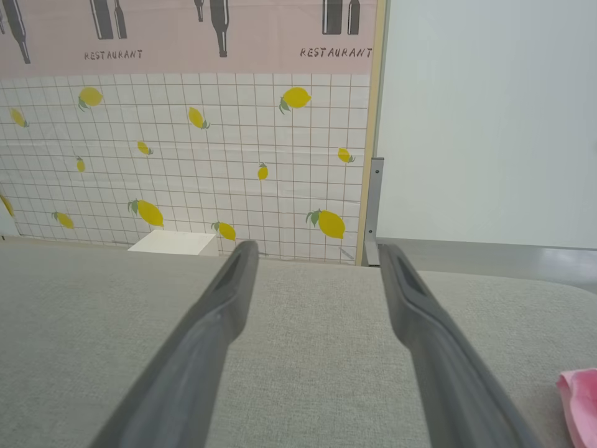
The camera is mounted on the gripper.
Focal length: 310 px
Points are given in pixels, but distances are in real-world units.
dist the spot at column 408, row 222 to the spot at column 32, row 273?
37.8 in.
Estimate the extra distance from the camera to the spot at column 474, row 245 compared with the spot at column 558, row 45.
10.9 in.
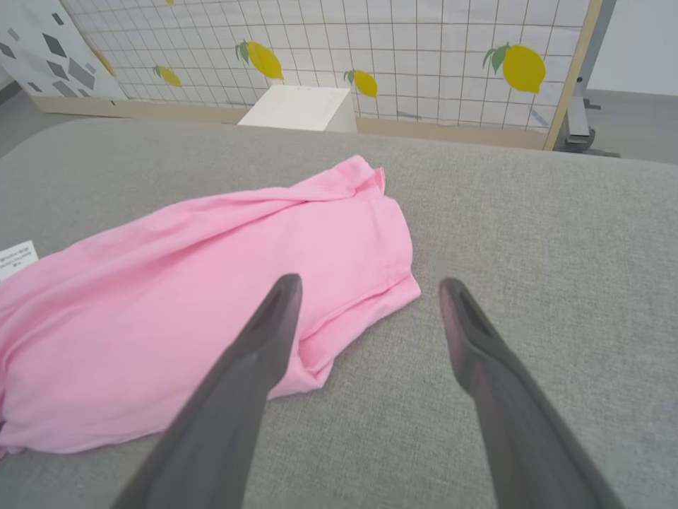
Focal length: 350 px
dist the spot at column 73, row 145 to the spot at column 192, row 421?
20.1 in.
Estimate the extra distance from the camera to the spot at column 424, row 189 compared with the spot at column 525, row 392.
8.3 in.
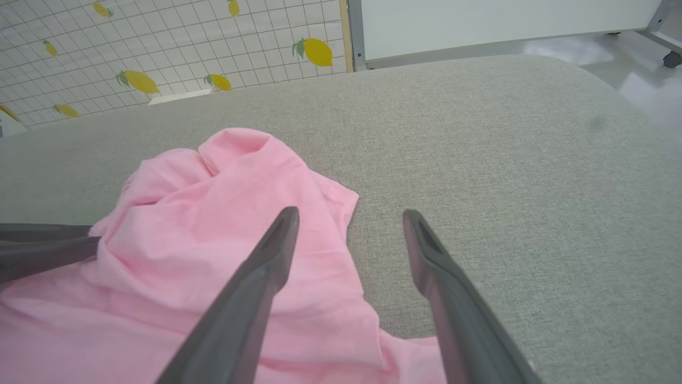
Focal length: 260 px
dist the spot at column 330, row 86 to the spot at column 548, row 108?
9.8 in.
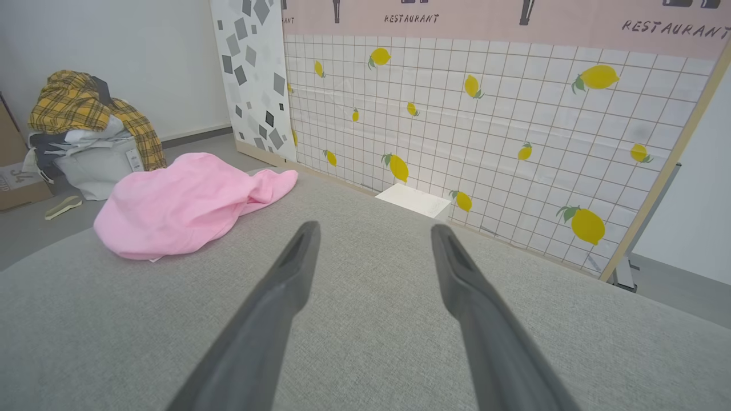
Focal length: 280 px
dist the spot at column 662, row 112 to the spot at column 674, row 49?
4.7 in.
